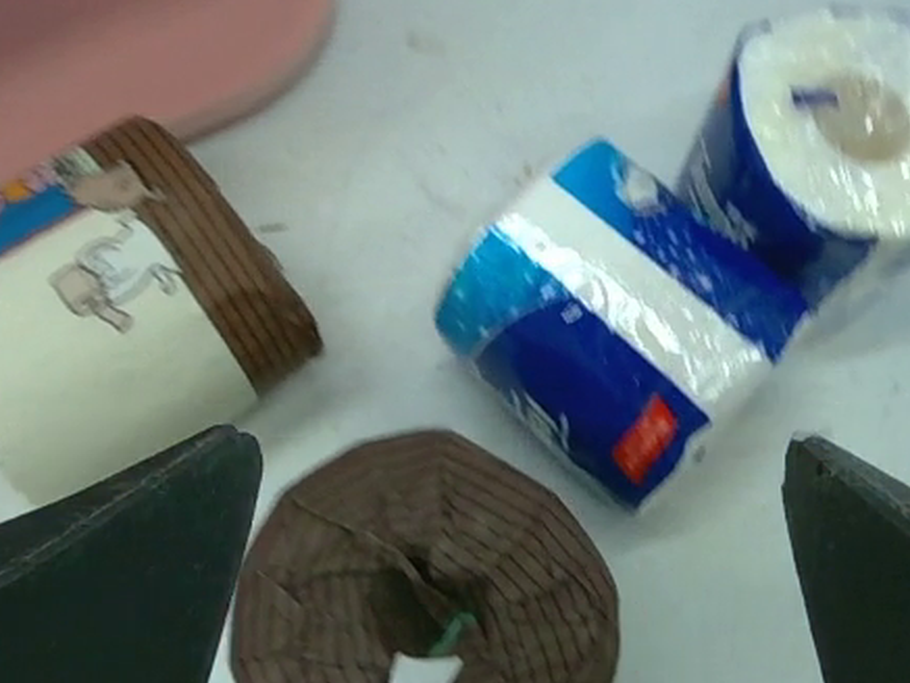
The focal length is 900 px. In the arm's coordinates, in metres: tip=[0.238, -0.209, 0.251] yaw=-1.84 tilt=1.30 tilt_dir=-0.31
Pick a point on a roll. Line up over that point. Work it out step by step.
Roll: at (615, 317)
Where the gripper would land: (475, 575)
Gap right in the picture ≈ 0.046 m
Gap up in the picture ≈ 0.090 m
Picture right, in the arm's axes = (cos(yaw), sin(yaw)) = (cos(-1.84), sin(-1.84)) = (-0.266, -0.964)
Picture up, in the arm's axes = (-sin(yaw), cos(yaw)) = (0.964, -0.266)
Move = gap right × picture right + gap up × picture up = 0.046 × (-0.266, -0.964) + 0.090 × (0.964, -0.266) = (0.075, -0.068) m
Goal = tip + move = (0.238, -0.209) + (0.075, -0.068) = (0.313, -0.277) m
Distance to move = √(0.075² + (-0.068)²) = 0.101 m
Already lined up (within 0.02 m)? 0.101 ≥ 0.02, so no
